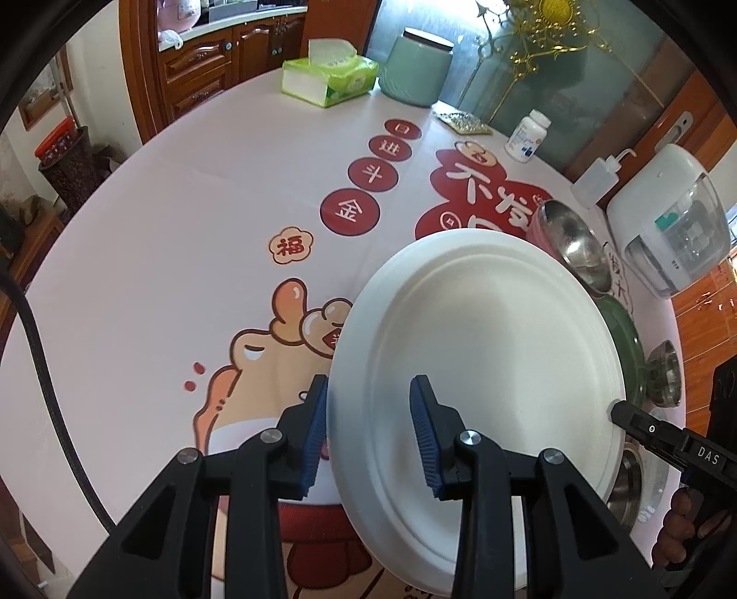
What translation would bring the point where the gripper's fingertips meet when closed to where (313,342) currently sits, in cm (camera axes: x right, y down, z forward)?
(-3.8, -1.4, 7.0)

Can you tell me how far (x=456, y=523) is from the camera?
0.11 m

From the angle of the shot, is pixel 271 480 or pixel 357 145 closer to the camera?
pixel 271 480

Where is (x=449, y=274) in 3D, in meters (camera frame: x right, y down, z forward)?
(0.047, -0.022, 0.156)

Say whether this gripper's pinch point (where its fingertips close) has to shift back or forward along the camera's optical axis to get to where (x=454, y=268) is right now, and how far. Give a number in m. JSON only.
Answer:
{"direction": "forward", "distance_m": 0.026}

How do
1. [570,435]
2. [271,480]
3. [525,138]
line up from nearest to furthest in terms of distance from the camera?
[271,480]
[570,435]
[525,138]

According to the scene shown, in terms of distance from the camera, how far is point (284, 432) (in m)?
0.08

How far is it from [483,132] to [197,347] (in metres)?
0.54

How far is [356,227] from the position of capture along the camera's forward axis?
250 millimetres

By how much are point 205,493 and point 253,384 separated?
4.80 inches

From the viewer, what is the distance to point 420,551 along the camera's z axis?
9.1 centimetres

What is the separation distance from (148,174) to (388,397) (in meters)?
0.34

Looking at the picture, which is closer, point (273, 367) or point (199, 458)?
point (199, 458)

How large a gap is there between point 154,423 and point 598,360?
0.33 m

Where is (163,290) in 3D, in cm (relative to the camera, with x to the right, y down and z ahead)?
(-16.4, -1.8, 18.6)

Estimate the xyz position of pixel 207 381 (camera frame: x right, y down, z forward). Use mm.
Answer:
(-110, 48, 171)

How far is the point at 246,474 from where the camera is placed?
0.06 m

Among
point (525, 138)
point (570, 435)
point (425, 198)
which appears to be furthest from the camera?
point (525, 138)

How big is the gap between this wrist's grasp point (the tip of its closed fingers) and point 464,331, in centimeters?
6.9

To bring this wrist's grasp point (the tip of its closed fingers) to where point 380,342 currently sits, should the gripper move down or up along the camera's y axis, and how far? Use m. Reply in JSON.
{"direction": "up", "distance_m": 0.021}

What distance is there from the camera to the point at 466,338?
6.30 inches

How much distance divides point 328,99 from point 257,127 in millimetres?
114

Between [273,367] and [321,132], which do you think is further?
[321,132]

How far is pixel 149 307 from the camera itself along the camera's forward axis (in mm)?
178

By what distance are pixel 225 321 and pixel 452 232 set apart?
168 millimetres

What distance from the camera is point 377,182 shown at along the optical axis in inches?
11.15

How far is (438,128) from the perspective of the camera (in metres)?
0.38
